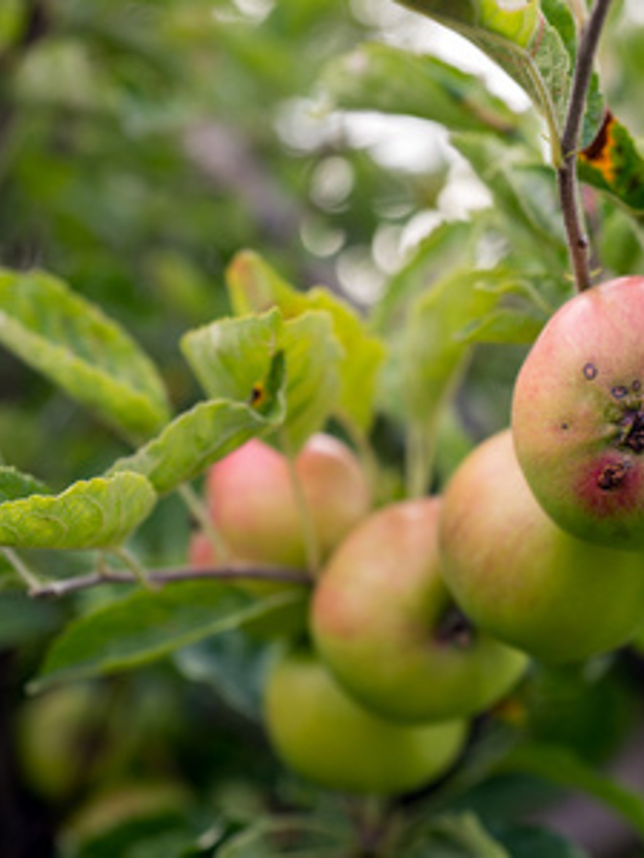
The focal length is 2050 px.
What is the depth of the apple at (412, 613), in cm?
51.6
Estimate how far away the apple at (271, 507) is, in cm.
55.4
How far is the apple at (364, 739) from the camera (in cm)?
55.9
